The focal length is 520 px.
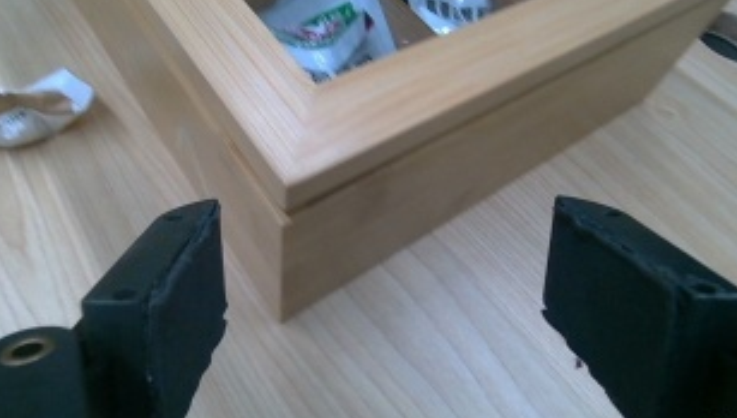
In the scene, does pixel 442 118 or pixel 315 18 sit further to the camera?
pixel 315 18

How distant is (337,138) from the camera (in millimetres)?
128

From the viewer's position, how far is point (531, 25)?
0.163m

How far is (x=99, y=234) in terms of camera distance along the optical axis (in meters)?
0.200

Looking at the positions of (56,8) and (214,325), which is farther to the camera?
(56,8)

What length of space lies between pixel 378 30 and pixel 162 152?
4.42 inches

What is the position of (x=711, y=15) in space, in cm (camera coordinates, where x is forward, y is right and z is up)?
(23.2, 15.0, 8.5)

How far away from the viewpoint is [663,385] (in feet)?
0.239

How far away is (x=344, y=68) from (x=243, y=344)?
0.341 ft

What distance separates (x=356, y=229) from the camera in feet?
0.545

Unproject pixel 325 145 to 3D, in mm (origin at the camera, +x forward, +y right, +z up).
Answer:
(126, -11, 16)

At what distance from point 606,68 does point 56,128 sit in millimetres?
222

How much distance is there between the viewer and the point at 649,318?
0.245ft

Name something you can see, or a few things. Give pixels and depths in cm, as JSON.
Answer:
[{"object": "sachet", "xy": [10, 109], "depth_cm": 19.6}]

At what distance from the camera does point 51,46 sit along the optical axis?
24.6 centimetres

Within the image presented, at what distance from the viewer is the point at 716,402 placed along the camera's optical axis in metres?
0.072

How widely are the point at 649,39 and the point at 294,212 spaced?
16.1cm

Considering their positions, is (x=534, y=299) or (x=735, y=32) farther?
(x=735, y=32)
